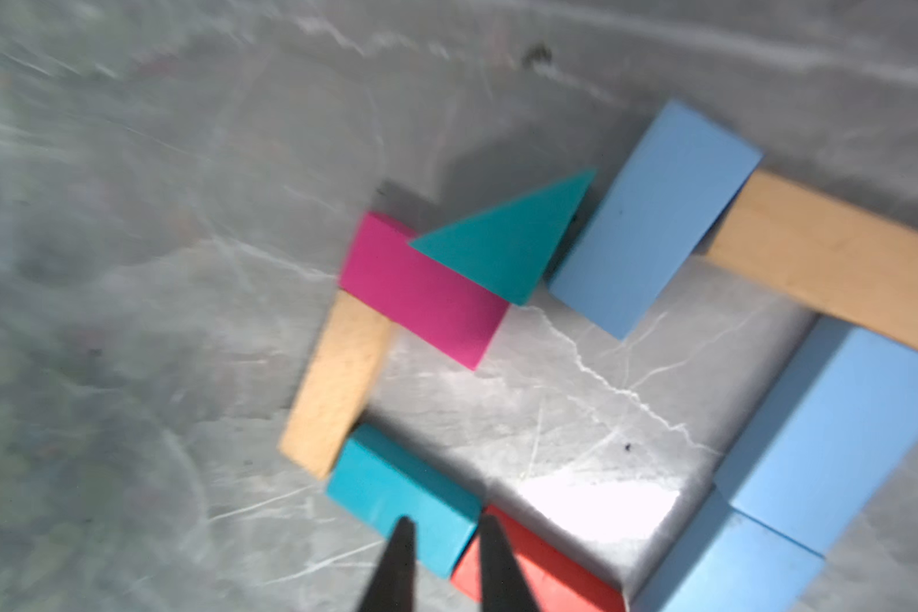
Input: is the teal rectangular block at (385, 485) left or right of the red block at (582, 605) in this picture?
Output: Left.
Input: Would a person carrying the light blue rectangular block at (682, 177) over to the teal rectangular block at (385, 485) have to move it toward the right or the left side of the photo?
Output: Left.
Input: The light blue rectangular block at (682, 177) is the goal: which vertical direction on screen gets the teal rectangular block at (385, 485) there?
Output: Up.
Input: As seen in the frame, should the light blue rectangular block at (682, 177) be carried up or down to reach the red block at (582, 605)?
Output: Down.
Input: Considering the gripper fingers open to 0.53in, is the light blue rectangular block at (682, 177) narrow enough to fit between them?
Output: No.
